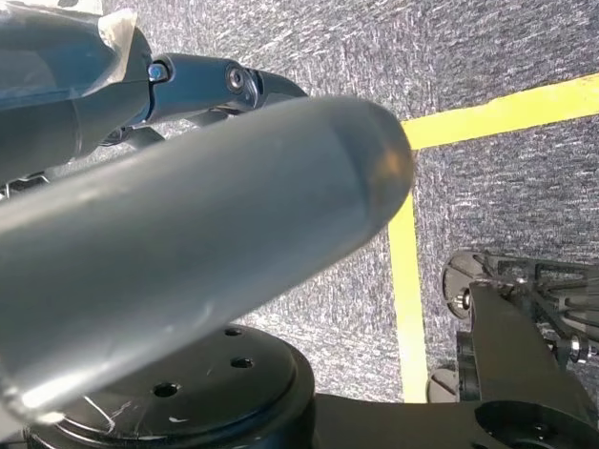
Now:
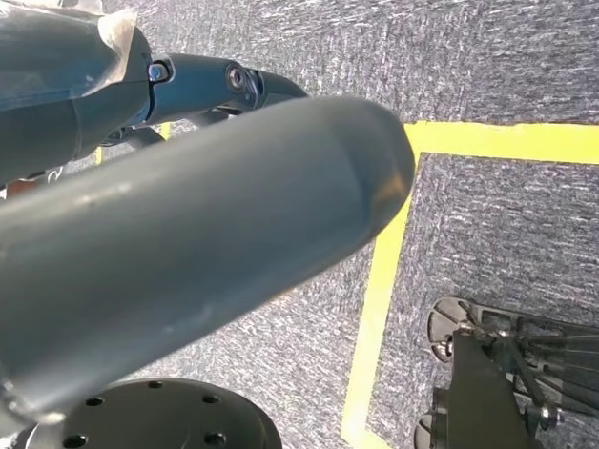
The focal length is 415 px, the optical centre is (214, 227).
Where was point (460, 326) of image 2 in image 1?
[476, 280]
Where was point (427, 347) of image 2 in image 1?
[445, 305]
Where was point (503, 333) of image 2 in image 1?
[521, 280]
